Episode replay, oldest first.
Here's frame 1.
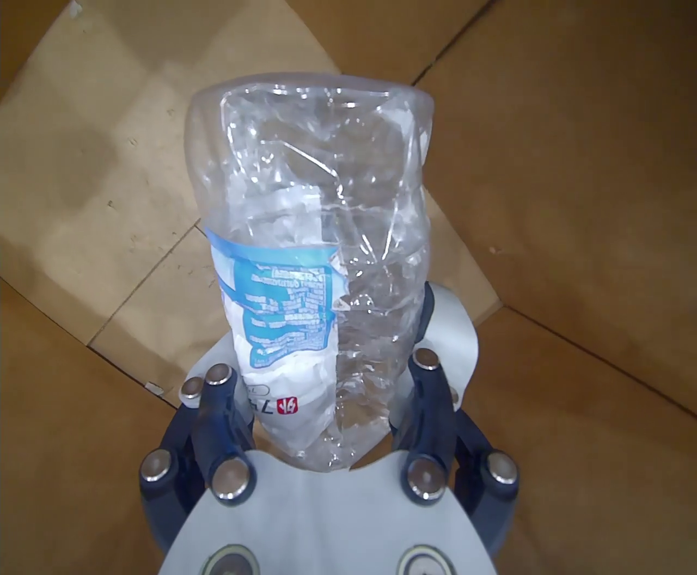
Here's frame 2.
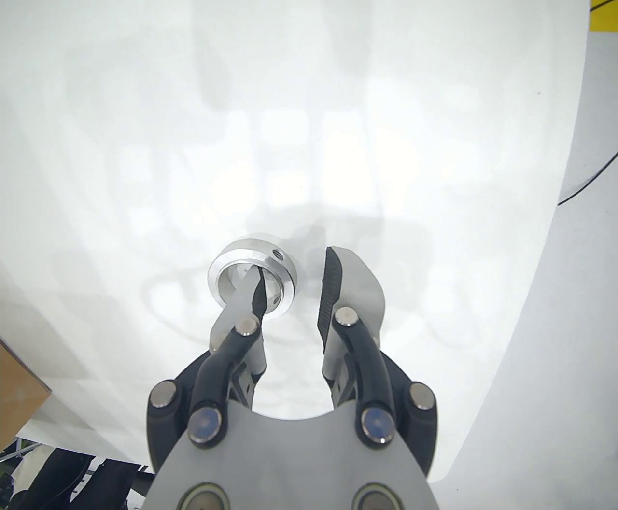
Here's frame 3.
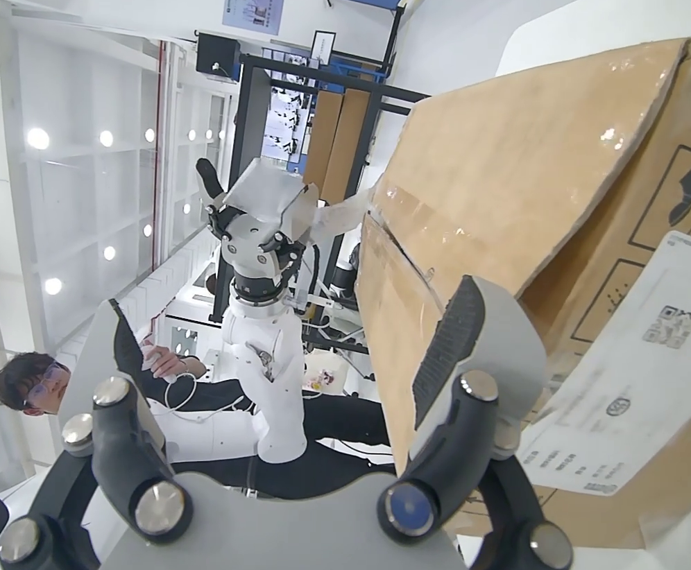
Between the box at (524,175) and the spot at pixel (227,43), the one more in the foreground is the box at (524,175).
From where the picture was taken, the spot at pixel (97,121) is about 3810 mm away.
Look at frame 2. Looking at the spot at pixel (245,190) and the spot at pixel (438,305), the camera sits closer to the spot at pixel (245,190).
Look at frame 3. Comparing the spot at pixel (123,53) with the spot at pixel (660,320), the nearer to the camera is the spot at pixel (660,320).
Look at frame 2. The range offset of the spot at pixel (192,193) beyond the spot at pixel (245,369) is 37 mm.
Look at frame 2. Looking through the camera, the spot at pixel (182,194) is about 117 mm away.
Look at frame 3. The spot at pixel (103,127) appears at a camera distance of 3933 mm.
